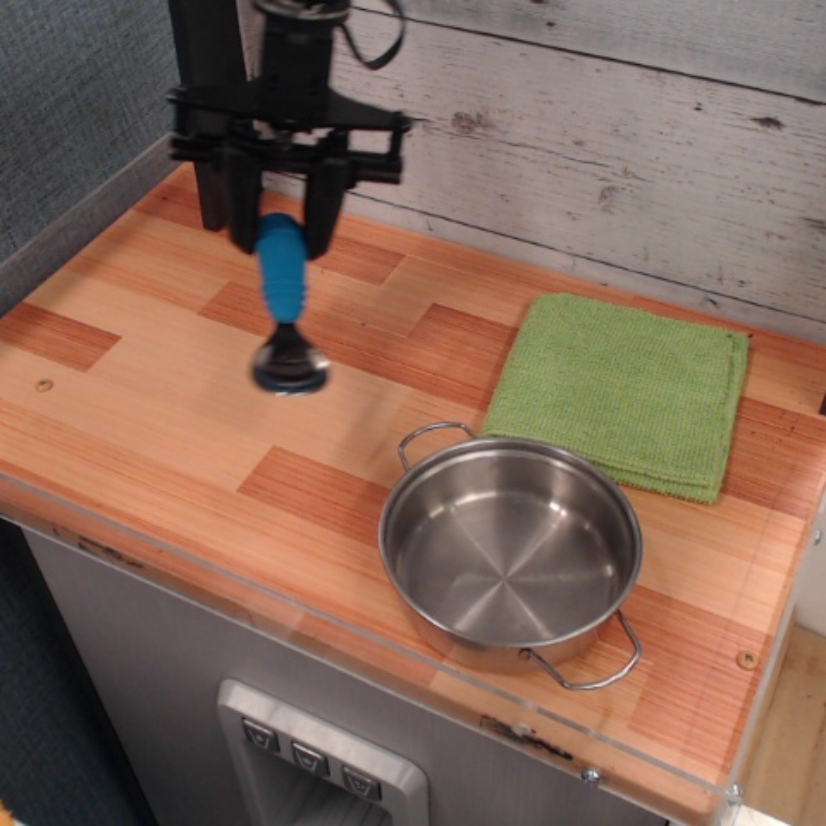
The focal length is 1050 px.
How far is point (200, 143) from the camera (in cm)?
44.4
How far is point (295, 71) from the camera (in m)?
0.423
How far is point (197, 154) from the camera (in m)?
0.446
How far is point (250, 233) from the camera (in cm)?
46.3
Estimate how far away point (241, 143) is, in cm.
44.1
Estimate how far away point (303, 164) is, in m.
0.455
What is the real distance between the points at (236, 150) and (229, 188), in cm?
1.7
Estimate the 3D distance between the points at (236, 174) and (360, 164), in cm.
5.4
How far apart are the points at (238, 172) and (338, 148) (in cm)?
4.4
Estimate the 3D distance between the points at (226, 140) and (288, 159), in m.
0.027
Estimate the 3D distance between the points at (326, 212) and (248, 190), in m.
0.035
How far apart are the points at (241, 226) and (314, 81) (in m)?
0.072
